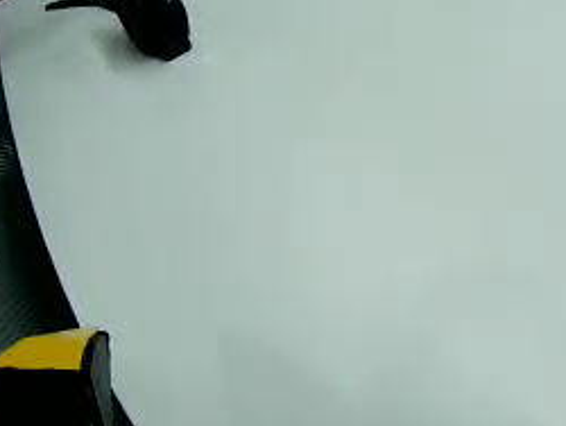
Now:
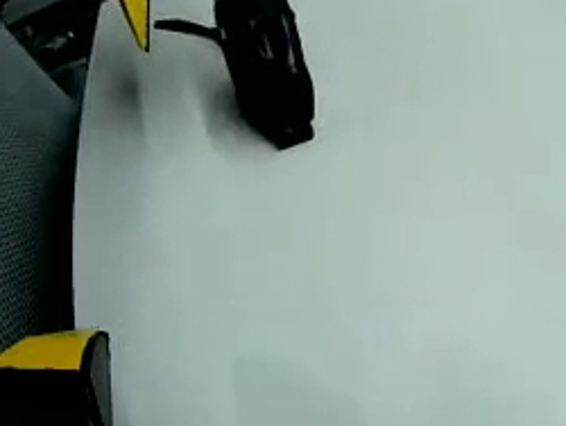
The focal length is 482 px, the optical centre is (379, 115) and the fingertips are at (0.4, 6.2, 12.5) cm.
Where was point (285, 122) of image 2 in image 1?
[168, 39]
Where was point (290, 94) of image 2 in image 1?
[169, 18]
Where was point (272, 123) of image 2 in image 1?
[158, 43]
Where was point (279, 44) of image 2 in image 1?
out of view
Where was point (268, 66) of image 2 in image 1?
[150, 1]
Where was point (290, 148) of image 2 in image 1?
[176, 59]
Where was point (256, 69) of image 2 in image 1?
[142, 8]
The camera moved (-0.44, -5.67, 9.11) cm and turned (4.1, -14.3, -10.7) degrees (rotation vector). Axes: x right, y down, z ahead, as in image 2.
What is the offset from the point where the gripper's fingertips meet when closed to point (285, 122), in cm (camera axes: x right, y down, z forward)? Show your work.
In image 1: (168, 39)
Lens distortion: too large to triangulate
Depth by eye ≈ 28.6 cm
Right of the camera = (x - centre x) * depth / focal length = (285 - 379) * 28.6 / 482 = -5.6 cm
Down from the camera = (y - centre y) * depth / focal length = (122 - 115) * 28.6 / 482 = 0.4 cm
From the fingertips = (right, down, depth) - fingertips = (-5.6, 0.4, 28.6) - (0.4, 6.2, 12.5) = (-6.0, -5.8, 16.1) cm
Is that point where the fingertips would close? no
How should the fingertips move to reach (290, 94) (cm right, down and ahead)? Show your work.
In image 1: (169, 18)
Lens distortion: too large to triangulate
Depth by eye ≈ 28.3 cm
Right of the camera = (x - centre x) * depth / focal length = (290 - 379) * 28.3 / 482 = -5.2 cm
Down from the camera = (y - centre y) * depth / focal length = (94 - 115) * 28.3 / 482 = -1.2 cm
From the fingertips = (right, down, depth) - fingertips = (-5.2, -1.2, 28.3) - (0.4, 6.2, 12.5) = (-5.6, -7.4, 15.8) cm
Is that point where the fingertips would close? no
